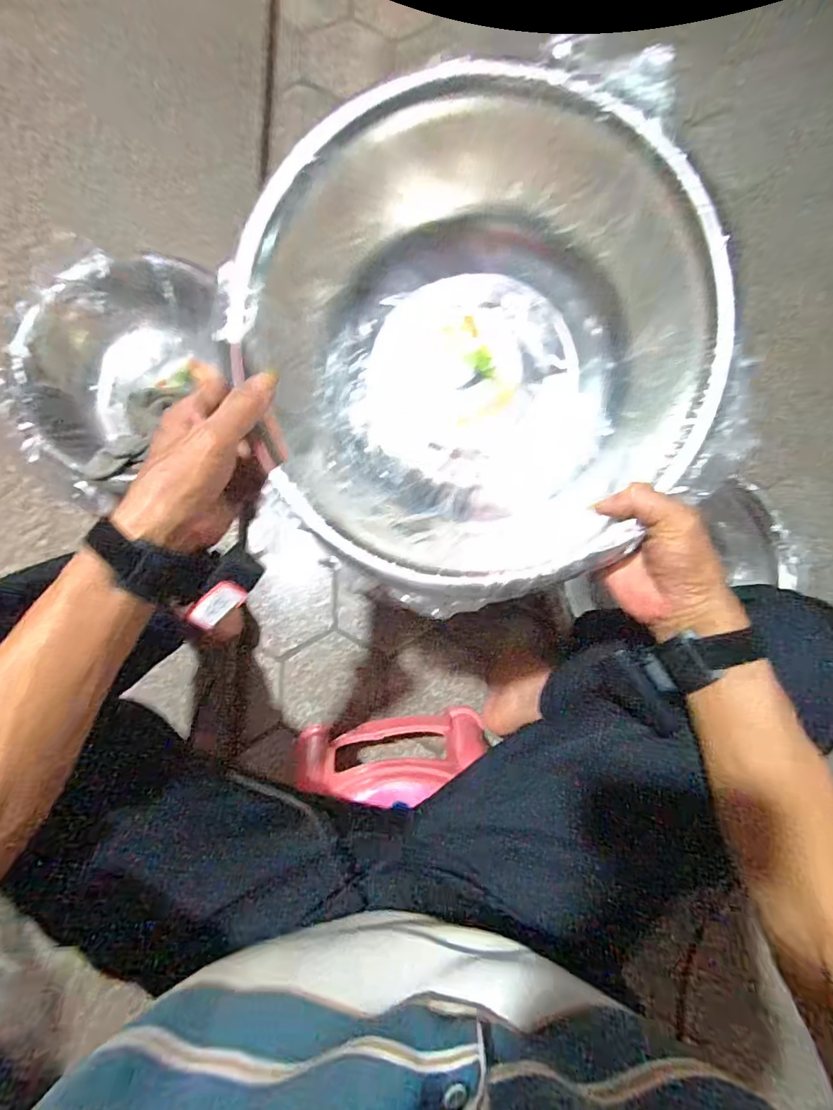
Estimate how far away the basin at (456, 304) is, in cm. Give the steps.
Edge pixels: (472, 59), (472, 609)
Physical size ≈ 44.8 cm
Apparent size = 609 − 59 = 550 px
Focal length ≈ 480 px
Depth = focal length × physical size / apparent size = 480 × 44.8 / 550 = 39.1 cm
